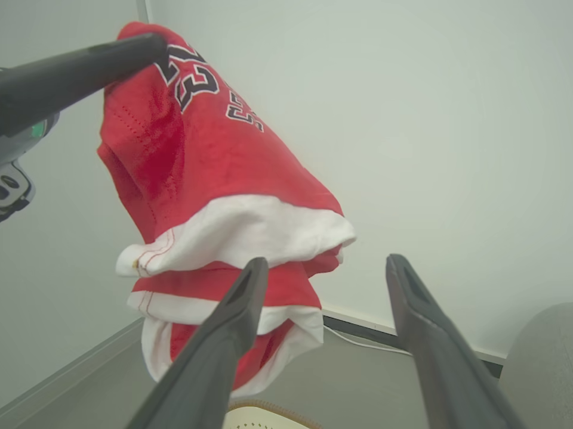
In the actual world, pixel (258, 22) is how far from pixel (80, 280)?
753 mm.
Measure how much further back pixel (306, 324) is relative to pixel (190, 363).
76 mm.
Tell me if pixel (225, 100) is farther away than pixel (80, 280). (Y/N)
N.
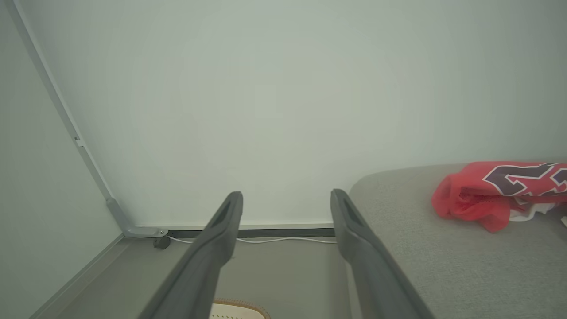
In the actual world, pixel (394, 16) is how far from pixel (428, 295)?
602 mm.
Measure how much further back pixel (283, 43) is relative to pixel (428, 295).
336 mm.
Tell me if pixel (448, 206) is farther away than pixel (317, 88). (Y/N)
N.
